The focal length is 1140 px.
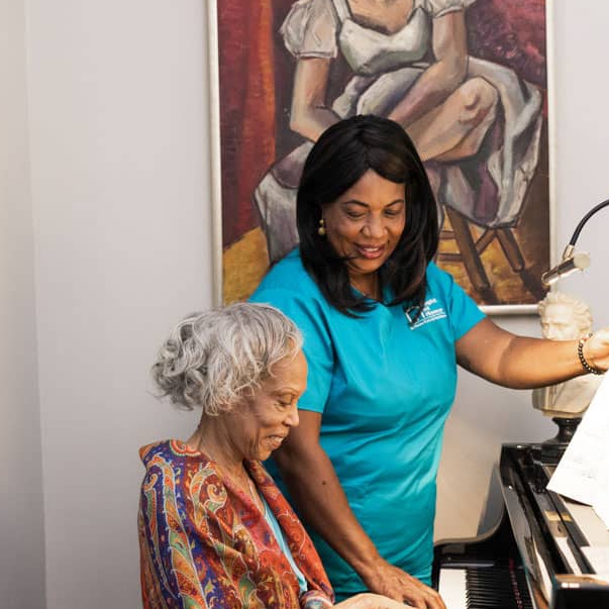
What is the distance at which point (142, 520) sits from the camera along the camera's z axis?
185cm

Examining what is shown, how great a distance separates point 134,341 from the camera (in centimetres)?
294

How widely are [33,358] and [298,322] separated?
863 mm

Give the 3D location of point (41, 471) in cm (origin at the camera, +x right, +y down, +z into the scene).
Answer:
(-68, 43, 292)

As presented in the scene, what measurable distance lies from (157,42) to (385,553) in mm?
1409

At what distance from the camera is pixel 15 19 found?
110 inches

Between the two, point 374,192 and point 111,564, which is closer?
point 374,192

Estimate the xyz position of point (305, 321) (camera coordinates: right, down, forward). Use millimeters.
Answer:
(2, 36, 2353)

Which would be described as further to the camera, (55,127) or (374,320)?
(55,127)

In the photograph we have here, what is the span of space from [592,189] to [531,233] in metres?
0.19

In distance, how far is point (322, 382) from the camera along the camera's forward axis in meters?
2.32

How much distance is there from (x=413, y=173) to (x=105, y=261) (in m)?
0.91

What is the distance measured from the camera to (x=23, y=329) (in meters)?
2.76

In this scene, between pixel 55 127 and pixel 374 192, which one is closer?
pixel 374 192

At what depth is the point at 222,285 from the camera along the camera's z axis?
9.54 feet

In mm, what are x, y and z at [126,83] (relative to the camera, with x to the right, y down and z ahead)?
(-454, -564, 2930)

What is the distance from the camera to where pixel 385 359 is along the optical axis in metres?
2.37

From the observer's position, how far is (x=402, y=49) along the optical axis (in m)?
2.91

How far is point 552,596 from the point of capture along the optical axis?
1313mm

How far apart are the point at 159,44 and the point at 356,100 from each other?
1.71ft

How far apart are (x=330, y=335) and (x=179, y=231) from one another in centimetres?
74
